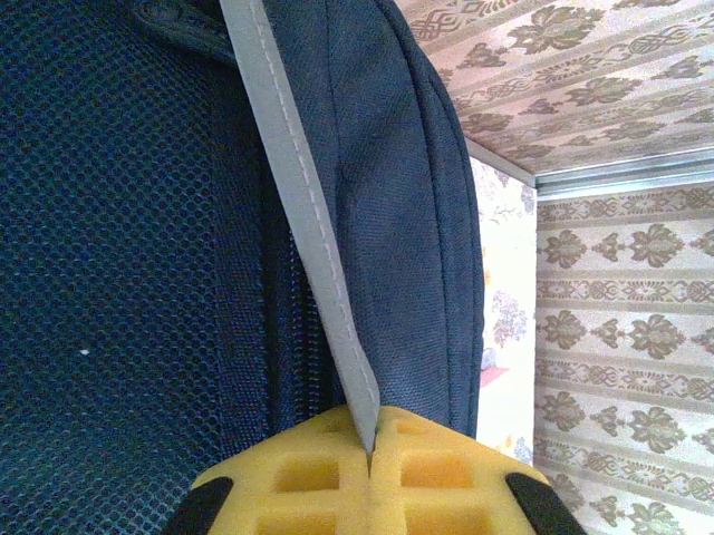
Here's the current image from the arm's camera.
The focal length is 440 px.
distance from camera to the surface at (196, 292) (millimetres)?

Approx. 97 millimetres.

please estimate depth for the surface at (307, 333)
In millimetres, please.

Approx. 102 millimetres.

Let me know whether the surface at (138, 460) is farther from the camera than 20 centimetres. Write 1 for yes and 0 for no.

0

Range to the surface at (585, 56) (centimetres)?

Approx. 39.5 centimetres.

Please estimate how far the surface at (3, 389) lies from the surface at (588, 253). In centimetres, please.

Approx. 80.2 centimetres.

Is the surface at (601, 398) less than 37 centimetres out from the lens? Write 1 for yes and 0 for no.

0

